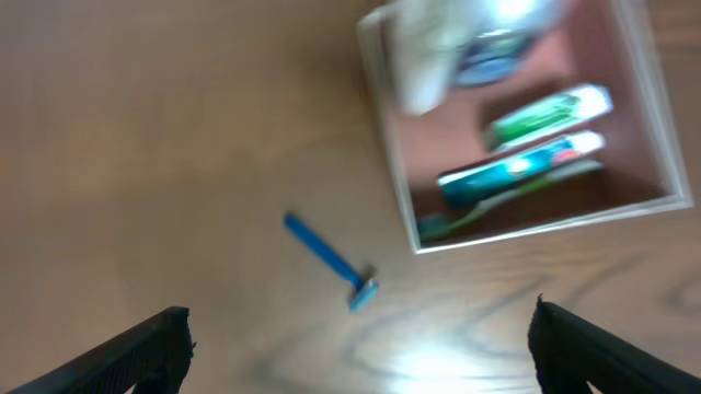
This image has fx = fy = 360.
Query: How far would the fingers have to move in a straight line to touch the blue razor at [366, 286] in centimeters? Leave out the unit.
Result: 26.3
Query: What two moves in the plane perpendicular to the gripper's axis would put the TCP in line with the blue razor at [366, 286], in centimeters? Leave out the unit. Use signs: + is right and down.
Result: [1.4, 16.1]
